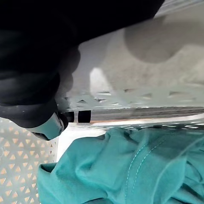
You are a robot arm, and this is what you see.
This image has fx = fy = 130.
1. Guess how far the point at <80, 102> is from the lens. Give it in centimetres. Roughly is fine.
About 8 centimetres.
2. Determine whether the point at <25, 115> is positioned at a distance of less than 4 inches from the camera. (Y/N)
Y.
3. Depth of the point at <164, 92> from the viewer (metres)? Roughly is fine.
0.07 metres or so.
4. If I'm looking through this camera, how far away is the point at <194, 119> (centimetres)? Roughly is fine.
Somewhere near 10 centimetres.
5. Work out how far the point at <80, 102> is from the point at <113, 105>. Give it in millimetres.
22 millimetres or so.
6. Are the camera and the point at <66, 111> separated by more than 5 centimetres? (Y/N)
Y.
